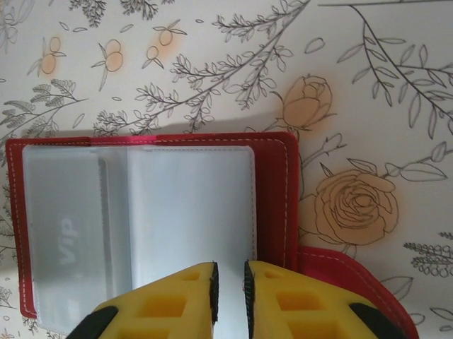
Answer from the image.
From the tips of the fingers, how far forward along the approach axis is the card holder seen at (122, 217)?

1.3 inches in the pointing direction.

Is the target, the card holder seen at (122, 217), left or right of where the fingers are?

It's left for the card holder seen at (122, 217).

